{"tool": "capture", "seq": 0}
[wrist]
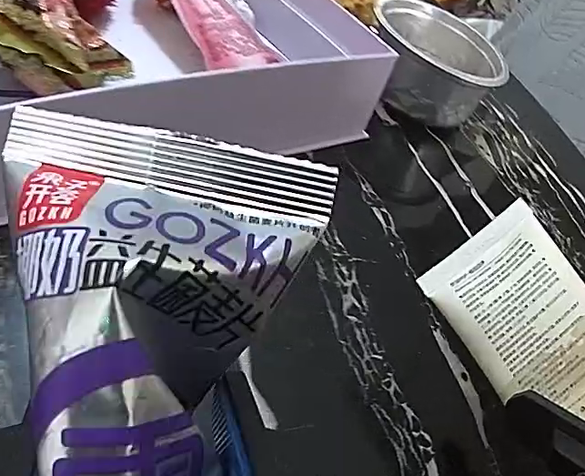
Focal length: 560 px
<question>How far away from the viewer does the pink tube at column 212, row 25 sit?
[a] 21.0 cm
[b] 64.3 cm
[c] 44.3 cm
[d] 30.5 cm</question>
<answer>[d] 30.5 cm</answer>
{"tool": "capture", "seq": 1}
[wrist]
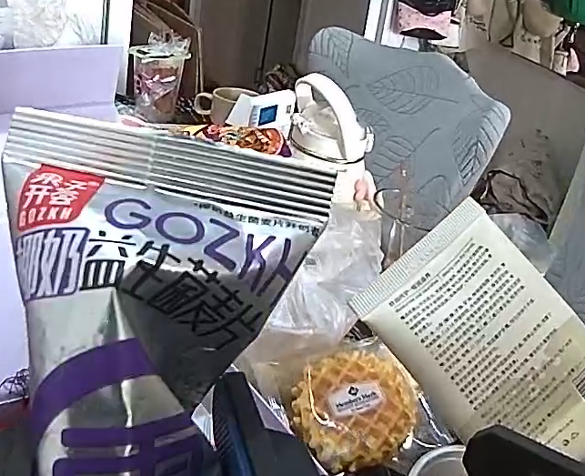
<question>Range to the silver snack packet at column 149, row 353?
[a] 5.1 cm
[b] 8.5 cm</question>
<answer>[b] 8.5 cm</answer>
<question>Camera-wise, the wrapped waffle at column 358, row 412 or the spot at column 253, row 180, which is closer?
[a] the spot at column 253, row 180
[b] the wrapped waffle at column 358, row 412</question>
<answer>[a] the spot at column 253, row 180</answer>
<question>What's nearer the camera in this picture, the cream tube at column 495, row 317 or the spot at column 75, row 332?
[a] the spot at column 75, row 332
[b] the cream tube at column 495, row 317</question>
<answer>[a] the spot at column 75, row 332</answer>
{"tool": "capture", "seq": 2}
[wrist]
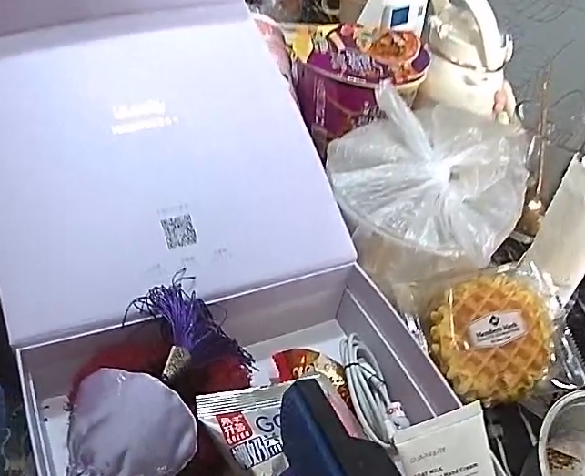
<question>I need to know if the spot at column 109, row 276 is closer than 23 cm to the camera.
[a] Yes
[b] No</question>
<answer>[b] No</answer>
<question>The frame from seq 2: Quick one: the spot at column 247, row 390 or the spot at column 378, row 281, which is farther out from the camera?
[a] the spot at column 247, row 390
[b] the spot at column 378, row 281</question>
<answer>[b] the spot at column 378, row 281</answer>
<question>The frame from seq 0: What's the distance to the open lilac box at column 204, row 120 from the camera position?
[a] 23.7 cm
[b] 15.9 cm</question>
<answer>[a] 23.7 cm</answer>
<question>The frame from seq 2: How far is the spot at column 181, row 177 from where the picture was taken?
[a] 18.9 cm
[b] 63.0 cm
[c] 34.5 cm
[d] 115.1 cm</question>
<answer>[c] 34.5 cm</answer>
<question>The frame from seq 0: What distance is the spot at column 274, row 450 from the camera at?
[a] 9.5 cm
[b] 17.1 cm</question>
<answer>[a] 9.5 cm</answer>
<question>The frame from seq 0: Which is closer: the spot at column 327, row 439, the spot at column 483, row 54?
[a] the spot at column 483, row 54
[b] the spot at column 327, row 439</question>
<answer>[b] the spot at column 327, row 439</answer>
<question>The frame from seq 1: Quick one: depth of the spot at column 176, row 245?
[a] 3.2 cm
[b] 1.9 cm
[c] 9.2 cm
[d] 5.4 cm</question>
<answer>[c] 9.2 cm</answer>
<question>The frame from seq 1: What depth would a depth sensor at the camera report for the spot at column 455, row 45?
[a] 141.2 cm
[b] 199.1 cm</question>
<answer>[b] 199.1 cm</answer>
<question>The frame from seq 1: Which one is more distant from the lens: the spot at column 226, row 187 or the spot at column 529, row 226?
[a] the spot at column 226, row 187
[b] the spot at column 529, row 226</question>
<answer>[b] the spot at column 529, row 226</answer>
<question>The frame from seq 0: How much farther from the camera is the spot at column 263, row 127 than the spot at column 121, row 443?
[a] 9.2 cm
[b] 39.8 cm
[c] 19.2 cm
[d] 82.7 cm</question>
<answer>[c] 19.2 cm</answer>
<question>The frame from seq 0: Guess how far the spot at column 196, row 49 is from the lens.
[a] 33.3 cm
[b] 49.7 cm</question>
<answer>[a] 33.3 cm</answer>
